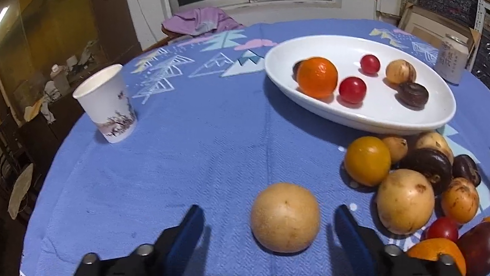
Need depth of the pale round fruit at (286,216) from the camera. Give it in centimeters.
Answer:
10.7cm
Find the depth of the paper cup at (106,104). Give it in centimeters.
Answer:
18.1cm
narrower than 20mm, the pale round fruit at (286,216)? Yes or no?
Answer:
no
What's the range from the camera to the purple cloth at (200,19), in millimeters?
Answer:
860mm
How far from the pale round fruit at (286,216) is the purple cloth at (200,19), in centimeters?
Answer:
109.9cm
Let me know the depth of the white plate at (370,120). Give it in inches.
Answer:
5.9in
